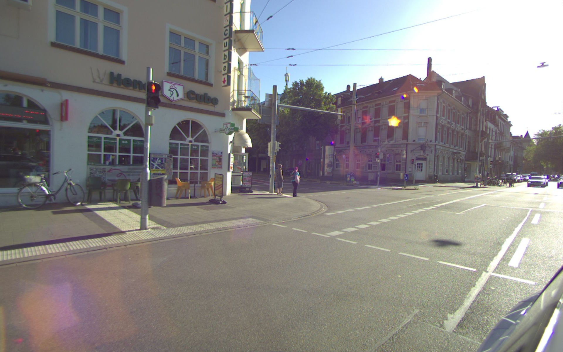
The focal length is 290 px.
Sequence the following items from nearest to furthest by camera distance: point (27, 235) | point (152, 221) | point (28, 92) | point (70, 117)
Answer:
point (27, 235), point (152, 221), point (28, 92), point (70, 117)

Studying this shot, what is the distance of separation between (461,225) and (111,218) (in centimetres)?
940

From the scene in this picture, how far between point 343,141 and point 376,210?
38.8 meters

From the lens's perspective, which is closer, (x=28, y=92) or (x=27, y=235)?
(x=27, y=235)

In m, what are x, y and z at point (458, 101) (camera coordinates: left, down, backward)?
(-25.85, -9.81, -41.71)

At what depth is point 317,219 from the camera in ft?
27.8

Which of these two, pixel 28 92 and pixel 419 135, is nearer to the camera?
pixel 28 92

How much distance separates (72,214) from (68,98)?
4339 millimetres

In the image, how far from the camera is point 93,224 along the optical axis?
22.6 feet

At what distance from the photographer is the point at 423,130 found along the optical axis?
1443 inches

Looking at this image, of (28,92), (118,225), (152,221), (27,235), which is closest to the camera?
(27,235)

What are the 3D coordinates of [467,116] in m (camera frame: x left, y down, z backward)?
(-30.37, -8.60, -46.66)

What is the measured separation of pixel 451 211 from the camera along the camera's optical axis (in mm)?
10729

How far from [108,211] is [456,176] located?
153 feet

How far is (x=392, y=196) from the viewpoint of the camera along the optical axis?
16.0 meters

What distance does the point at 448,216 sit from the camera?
967cm

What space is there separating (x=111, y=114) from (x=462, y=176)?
48.6m

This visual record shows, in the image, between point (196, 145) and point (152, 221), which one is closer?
point (152, 221)

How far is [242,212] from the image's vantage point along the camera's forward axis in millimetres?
9232

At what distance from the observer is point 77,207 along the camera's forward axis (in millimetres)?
8909

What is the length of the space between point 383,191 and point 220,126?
1152 centimetres

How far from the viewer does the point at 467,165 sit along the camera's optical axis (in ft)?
154

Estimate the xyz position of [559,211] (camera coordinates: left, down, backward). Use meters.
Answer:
(-10.84, 1.44, -11.21)
